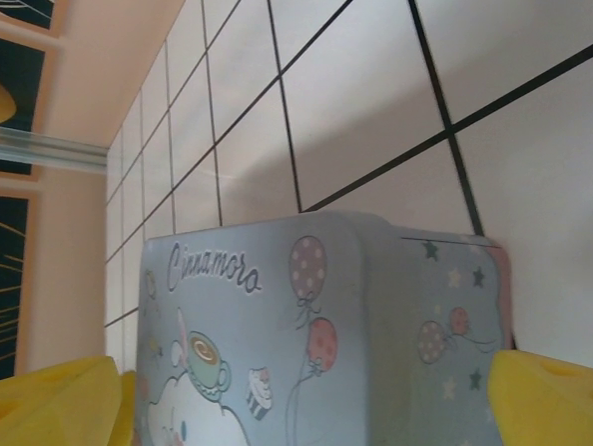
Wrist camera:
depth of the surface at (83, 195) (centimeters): 72.5
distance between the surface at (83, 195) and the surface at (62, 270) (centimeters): 14.5
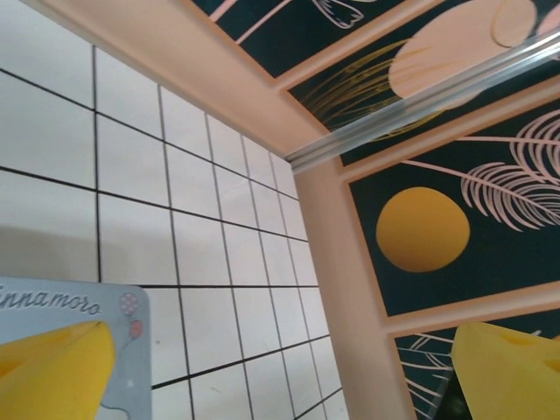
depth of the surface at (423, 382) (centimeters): 65.5
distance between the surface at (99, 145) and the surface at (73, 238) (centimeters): 11.5
